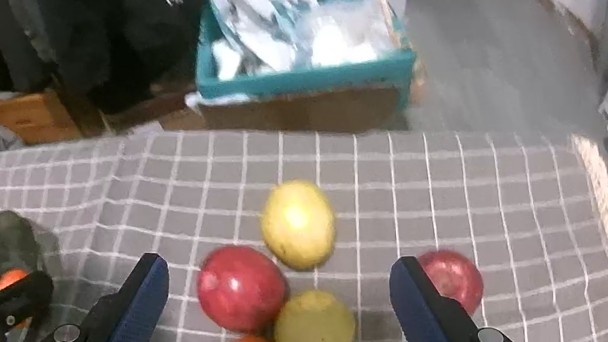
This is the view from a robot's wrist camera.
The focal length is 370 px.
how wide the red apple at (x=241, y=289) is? Roughly 0.072 m
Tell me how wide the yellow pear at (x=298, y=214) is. Roughly 0.064 m
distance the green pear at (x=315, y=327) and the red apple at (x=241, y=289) Roughly 0.063 m
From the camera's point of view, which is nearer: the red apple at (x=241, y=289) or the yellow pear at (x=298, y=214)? The red apple
